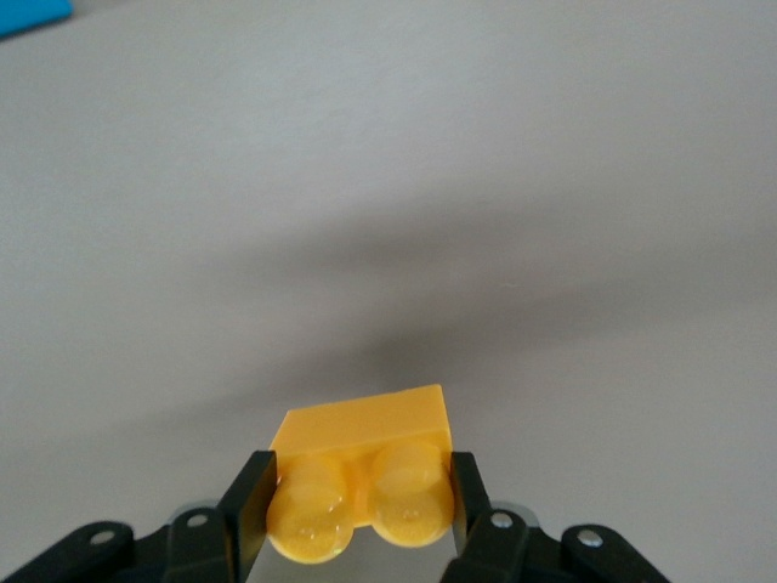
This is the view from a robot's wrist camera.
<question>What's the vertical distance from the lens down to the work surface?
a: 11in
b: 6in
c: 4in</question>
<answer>a</answer>
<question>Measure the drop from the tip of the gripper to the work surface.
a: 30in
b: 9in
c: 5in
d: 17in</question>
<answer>c</answer>
